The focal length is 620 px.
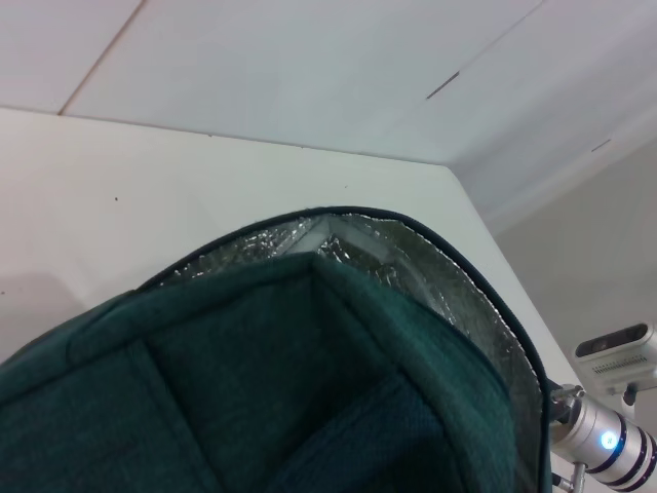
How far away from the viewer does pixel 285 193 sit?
1.868 ft

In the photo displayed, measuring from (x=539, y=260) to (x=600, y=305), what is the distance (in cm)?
15.5

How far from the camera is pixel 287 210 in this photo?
558 mm

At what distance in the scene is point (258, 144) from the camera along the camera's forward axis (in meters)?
0.579

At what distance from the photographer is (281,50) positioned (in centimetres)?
46.8

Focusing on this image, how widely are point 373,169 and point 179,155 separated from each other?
306mm

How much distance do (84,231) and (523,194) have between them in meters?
1.032

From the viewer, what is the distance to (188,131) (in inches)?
20.07

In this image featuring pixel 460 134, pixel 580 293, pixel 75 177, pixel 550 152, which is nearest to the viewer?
pixel 75 177

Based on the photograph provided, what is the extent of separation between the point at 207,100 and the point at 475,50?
28.8 centimetres

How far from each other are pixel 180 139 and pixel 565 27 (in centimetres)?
42.8

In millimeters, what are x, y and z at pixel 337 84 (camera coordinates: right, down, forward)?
(13, -146, 556)

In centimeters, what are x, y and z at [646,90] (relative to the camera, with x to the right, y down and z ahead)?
(51.6, -25.2, 100.5)

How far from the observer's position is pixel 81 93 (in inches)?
16.10

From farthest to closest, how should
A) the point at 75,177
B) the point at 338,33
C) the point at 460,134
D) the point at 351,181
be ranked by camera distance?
the point at 460,134, the point at 351,181, the point at 338,33, the point at 75,177

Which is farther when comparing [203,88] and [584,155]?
[584,155]

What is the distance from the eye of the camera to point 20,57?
1.167 feet

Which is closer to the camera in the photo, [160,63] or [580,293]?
[160,63]

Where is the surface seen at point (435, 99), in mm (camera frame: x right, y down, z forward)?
(124, -164, 685)

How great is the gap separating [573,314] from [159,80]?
117.6 cm

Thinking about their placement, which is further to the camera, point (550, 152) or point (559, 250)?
point (559, 250)

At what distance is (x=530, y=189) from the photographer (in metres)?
1.235

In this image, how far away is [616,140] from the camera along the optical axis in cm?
118.2
